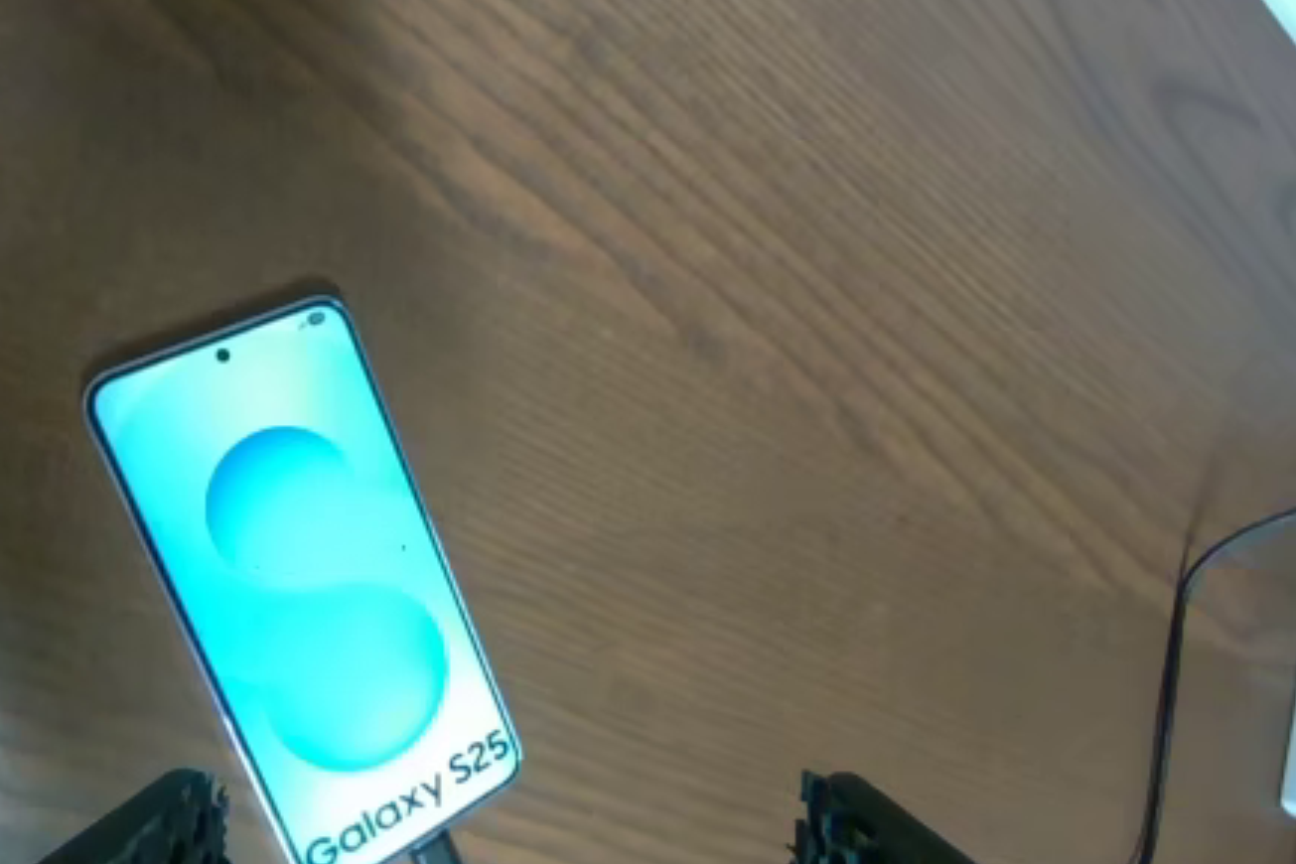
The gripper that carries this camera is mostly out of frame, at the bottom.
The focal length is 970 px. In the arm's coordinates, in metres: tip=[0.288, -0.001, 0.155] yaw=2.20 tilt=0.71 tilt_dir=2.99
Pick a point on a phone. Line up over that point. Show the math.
Phone: pixel (242, 427)
Spot straight below the gripper: (150, 638)
Error right in the image ≈ 0.018 m
Error up in the image ≈ 0.051 m
Image right, in the arm's axes = (cos(yaw), sin(yaw)) = (cos(2.20), sin(2.20)) = (-0.589, 0.808)
Image up, in the arm's axes = (-sin(yaw), cos(yaw)) = (-0.808, -0.589)
Move = error right · image right + error up · image up = 0.018 · (-0.589, 0.808) + 0.051 · (-0.808, -0.589) = (-0.052, -0.015) m
Goal = tip + move = (0.288, -0.001) + (-0.052, -0.015) = (0.236, -0.016) m
Distance to move = √((-0.052)² + (-0.015)²) = 0.054 m
Lined up to begin with (within 0.02 m)? 0.054 ≥ 0.02, so no
